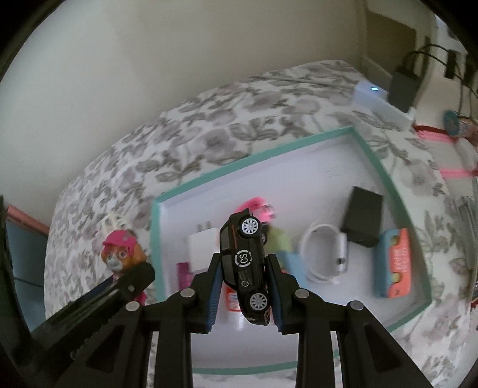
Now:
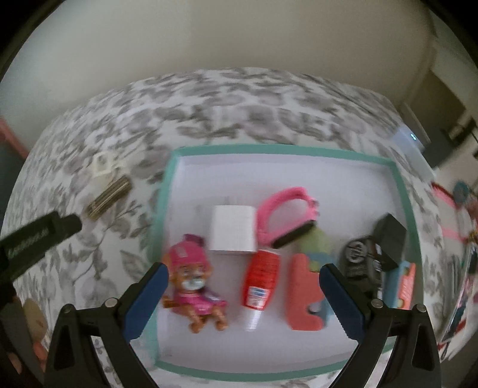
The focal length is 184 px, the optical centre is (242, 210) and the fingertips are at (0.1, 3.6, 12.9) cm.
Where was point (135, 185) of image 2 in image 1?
[138, 234]
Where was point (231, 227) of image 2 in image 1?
[203, 249]
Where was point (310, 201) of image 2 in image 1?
[263, 207]
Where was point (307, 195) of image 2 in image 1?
[261, 201]
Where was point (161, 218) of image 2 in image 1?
[157, 257]
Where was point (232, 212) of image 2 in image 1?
[202, 236]
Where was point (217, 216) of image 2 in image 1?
[192, 244]
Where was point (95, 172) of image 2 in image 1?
[106, 233]
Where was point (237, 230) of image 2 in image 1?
[208, 251]
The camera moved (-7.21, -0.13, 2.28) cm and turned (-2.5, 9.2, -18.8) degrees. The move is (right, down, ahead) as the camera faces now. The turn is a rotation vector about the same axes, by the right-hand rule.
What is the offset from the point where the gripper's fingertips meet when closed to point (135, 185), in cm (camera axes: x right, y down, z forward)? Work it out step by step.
Match in image 1: (138, 234)
Lens distortion: too large to triangulate
Depth by eye ≈ 21.7 cm
Right of the camera ≈ -14.4 cm
Down from the camera ≈ -3.5 cm
Offset = (right, down, depth) − fingertips = (-14.4, -3.5, 21.7) − (0.1, 3.6, 12.9) = (-14.5, -7.1, 8.8) cm
If I closed now, would that point be between the fingertips? no
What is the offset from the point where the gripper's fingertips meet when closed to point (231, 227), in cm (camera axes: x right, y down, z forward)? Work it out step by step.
Match in image 1: (203, 249)
Lens distortion: small
Without the rotation = (203, 249) rotated by (2.5, -9.2, 18.8) degrees = (162, 222)
Shift in x = 162 − 231 = -69 px
Pixels from centre = 162 − 242 = -80 px
Depth = (focal length × move right − pixels from centre × move ahead) / shift = (184 × (-7.21) − (-80) × 2.28) / (-69) = (-1326.64 − (-182.4)) / (-69) = -1144.24 / (-69) = 16.6 cm
Right of the camera = (x − centre x) × depth / focal length = (231 − 242) × 16.6 / 184 = -1.0 cm
Down from the camera = (y − centre y) × depth / focal length = (227 − 210) × 16.6 / 184 = 1.5 cm
Offset = (right, down, depth) − fingertips = (-1.0, 1.5, 16.6) − (0.1, 3.6, 12.9) = (-1.1, -2.1, 3.7) cm
If I closed now, would that point be between the fingertips? no
